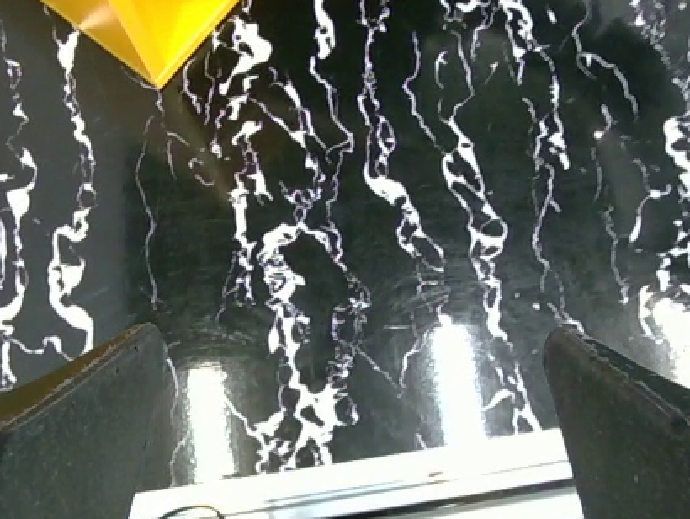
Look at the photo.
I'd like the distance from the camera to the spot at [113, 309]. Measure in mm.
431 mm

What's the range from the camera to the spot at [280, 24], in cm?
46.7 cm

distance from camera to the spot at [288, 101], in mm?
458 mm

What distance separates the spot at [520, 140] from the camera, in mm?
458 mm

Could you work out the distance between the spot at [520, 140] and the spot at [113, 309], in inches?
11.8 in

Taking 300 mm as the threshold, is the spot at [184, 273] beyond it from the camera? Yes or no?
Yes

